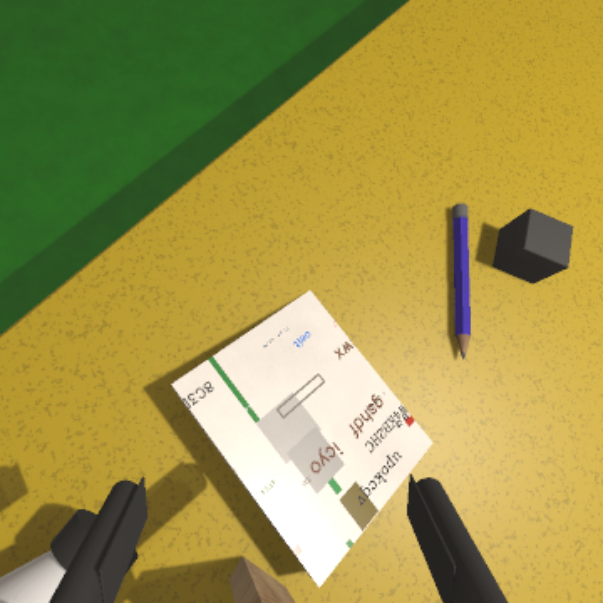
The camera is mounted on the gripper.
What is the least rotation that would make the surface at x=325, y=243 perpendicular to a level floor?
90°
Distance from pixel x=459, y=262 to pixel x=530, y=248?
3.7 centimetres
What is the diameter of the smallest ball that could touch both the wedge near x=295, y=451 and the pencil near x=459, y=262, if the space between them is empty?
4.4 centimetres
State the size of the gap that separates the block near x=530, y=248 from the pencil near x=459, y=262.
1.9 centimetres
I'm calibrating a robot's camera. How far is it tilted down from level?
68°
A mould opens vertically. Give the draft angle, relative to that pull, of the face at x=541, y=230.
90°
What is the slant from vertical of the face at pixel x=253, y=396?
75°
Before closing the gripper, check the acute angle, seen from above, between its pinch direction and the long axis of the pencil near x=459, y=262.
83°
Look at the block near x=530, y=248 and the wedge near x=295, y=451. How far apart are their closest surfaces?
10.5 centimetres
